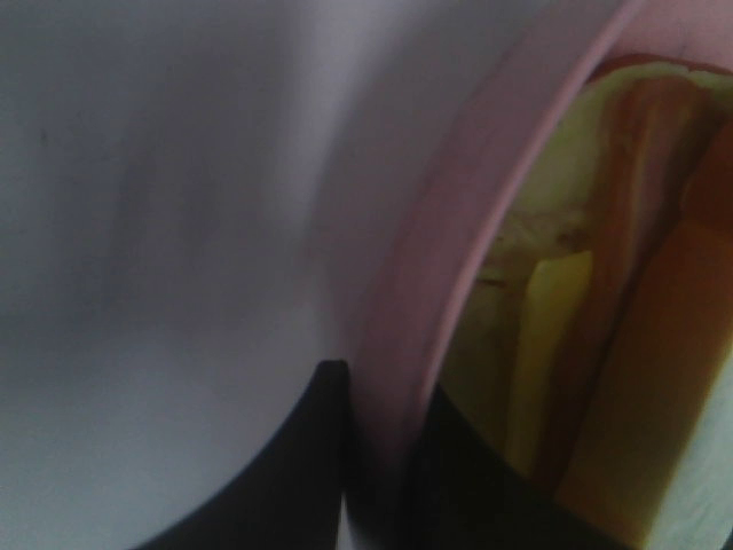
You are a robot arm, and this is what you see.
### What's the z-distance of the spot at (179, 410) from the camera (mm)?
152 millimetres or so.

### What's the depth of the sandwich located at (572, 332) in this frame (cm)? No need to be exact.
That's 11 centimetres.

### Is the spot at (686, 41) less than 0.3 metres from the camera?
yes

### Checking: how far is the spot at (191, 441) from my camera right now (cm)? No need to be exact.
Around 16 centimetres.

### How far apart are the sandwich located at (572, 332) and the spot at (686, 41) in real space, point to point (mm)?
roughly 69 millimetres

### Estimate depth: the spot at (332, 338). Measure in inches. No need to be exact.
I'd say 7 inches.

